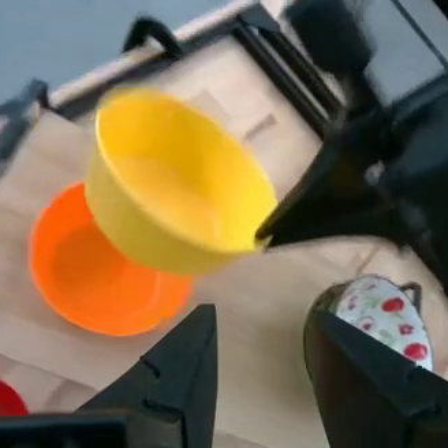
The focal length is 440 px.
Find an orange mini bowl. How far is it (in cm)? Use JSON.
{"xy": [89, 273], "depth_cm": 32.9}
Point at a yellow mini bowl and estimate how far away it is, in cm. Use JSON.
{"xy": [178, 178], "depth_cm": 30.0}
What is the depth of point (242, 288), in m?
0.42
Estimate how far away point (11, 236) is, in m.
0.34
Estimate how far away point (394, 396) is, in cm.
6.5
